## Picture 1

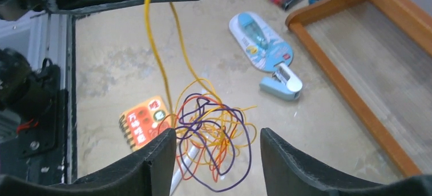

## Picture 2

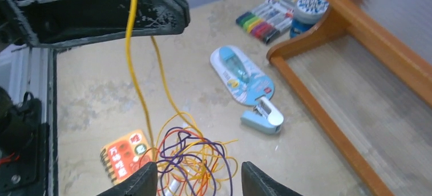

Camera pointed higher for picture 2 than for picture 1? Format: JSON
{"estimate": "yes"}
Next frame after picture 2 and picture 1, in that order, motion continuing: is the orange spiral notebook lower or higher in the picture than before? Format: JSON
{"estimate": "higher"}
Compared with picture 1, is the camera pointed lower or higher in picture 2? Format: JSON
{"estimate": "higher"}
